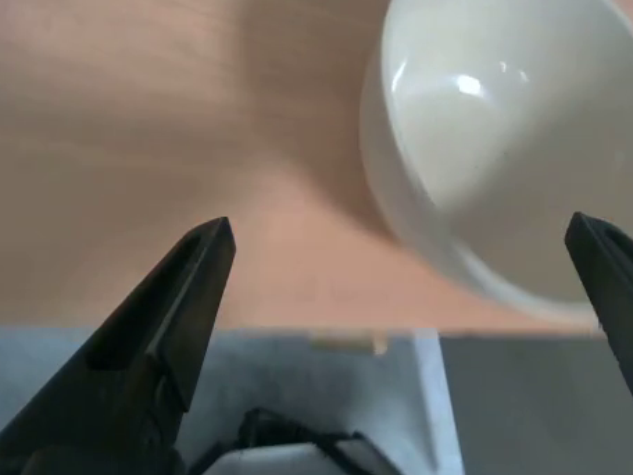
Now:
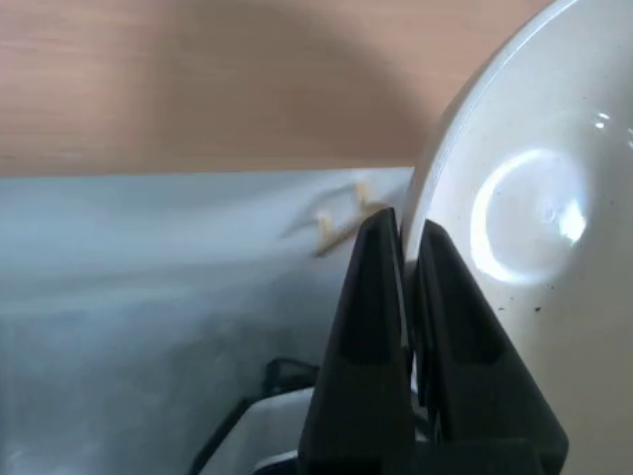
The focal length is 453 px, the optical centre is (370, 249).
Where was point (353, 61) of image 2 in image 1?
[366, 228]
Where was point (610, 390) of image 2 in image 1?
out of view
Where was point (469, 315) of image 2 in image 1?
on the gripper
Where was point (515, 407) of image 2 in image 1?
on the gripper
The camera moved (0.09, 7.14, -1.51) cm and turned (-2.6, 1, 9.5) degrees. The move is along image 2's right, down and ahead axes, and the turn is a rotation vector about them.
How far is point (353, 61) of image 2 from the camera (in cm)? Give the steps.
Match in image 1: (366, 228)
Lens distortion: small
Without the rotation = (366, 228) rotated by (2.6, -1, -9.5) degrees = (353, 209)
Parallax in y = 209 − 61 = 148 px
Pixels from centre = 209 − 249 = -40 px
Depth = (focal length × move down − pixels from centre × move ahead) / parallax = (453 × 7.14 − (-40) × (-1.51)) / 148 = (3234.42 − 60.4) / 148 = 3174.02 / 148 = 21.4 cm
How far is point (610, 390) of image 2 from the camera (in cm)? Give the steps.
Match in image 1: out of view, so can't triangulate
Depth by eye ≈ 16.3 cm
